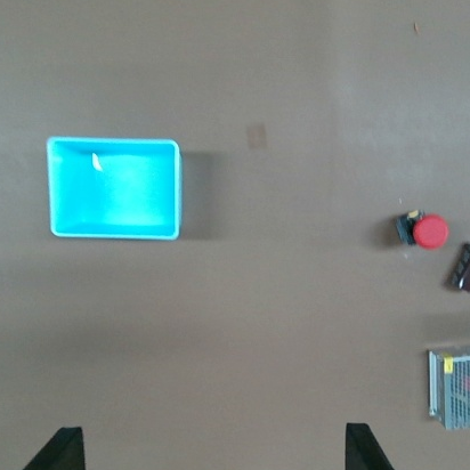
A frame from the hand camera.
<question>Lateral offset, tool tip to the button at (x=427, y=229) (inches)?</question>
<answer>right by 8.4 in</answer>
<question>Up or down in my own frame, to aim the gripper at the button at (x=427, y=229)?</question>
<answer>up</answer>
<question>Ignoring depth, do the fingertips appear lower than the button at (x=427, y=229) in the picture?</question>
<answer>yes</answer>
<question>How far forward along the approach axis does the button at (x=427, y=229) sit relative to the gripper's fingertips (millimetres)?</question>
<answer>around 335 mm</answer>
